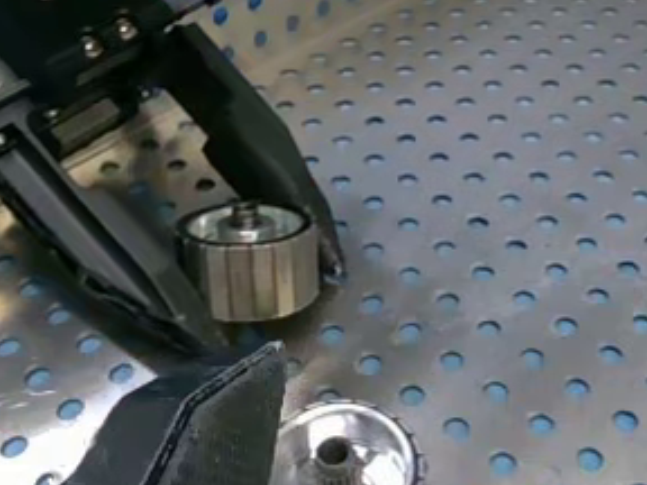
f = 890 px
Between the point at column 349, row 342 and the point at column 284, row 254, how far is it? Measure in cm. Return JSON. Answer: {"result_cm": 3.1}
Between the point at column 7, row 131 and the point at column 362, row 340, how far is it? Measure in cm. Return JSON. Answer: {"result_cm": 9.9}
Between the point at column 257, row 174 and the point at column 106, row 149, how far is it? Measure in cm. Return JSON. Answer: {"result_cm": 7.4}
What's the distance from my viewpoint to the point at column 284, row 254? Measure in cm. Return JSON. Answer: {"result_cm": 22.6}
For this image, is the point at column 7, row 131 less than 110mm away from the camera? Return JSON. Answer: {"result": false}
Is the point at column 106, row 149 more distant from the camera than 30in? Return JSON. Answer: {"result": false}
